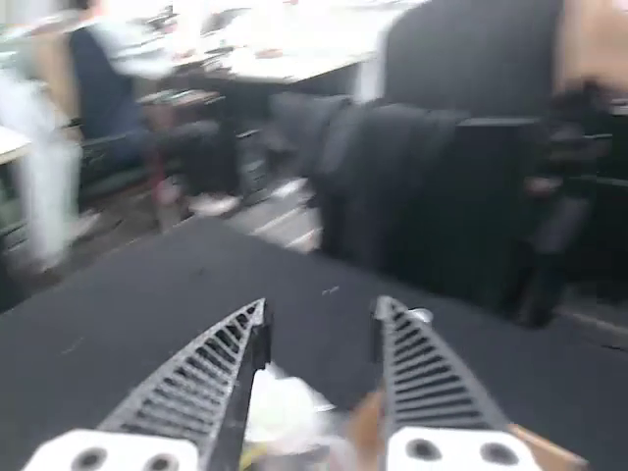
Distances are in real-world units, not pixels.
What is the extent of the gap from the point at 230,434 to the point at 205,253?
0.587 meters

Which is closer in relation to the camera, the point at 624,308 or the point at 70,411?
the point at 70,411

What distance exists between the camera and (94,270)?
2.144ft

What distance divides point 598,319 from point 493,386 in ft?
3.693

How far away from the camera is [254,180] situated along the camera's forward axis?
92.93 inches

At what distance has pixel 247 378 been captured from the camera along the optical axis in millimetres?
108

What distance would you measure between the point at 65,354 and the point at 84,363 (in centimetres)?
3.3

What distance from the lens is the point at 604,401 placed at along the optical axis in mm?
400

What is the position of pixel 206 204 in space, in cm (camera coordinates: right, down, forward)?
(-49.2, -13.0, 216.2)

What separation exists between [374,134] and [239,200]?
165.8 cm

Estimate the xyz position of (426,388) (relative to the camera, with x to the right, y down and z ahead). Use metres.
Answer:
(0.024, 0.032, 0.090)

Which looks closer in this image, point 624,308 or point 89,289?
point 89,289

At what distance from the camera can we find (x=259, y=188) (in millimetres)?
2372

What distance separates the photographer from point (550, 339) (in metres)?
0.466

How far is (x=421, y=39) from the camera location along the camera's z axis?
0.695 meters

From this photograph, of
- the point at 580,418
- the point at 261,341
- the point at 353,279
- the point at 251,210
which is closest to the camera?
the point at 261,341

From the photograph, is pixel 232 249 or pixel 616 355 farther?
pixel 232 249

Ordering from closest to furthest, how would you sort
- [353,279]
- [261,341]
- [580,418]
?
[261,341]
[580,418]
[353,279]

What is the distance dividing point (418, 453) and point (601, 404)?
423mm

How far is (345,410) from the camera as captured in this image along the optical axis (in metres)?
0.417

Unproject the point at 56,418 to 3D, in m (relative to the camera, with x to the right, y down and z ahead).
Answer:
(-0.249, 0.186, 0.442)

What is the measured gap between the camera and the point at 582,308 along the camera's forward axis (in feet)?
4.460

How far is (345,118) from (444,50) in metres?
0.180
